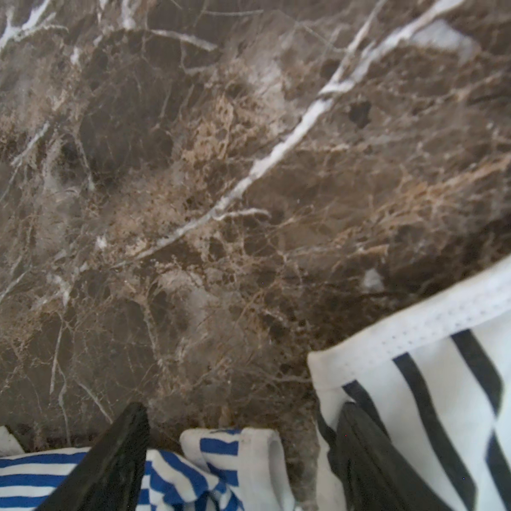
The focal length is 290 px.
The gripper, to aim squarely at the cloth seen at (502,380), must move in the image up.
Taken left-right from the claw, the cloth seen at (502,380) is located 71mm to the right.
